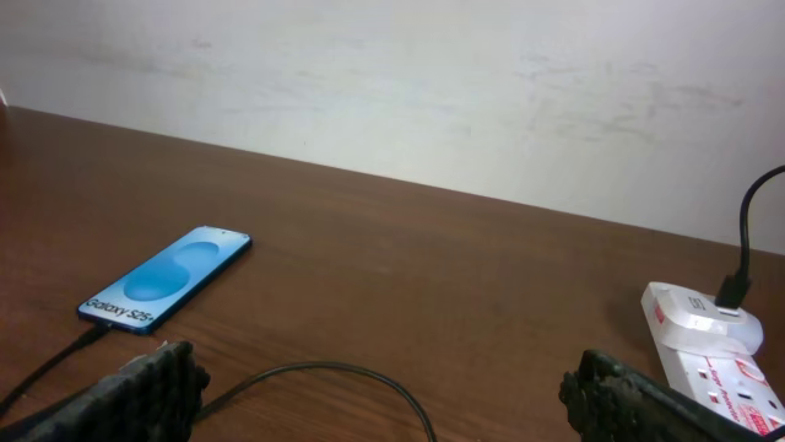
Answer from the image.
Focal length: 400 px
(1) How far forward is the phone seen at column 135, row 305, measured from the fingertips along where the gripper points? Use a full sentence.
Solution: The axial distance from the jaws to the phone is 20.7 cm.
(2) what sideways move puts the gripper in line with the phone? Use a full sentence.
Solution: The lateral shift required before the jaws line up with the phone is 22.1 cm left.
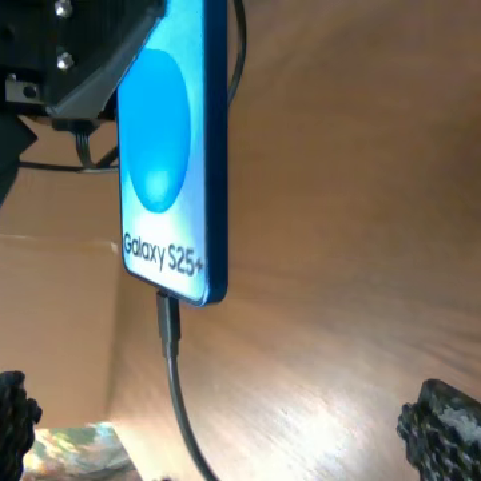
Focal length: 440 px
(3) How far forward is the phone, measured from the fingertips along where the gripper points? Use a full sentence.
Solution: The axial distance from the jaws to the phone is 7.5 cm.
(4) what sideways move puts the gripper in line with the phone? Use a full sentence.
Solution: The lateral shift required before the jaws line up with the phone is 1.7 cm left.
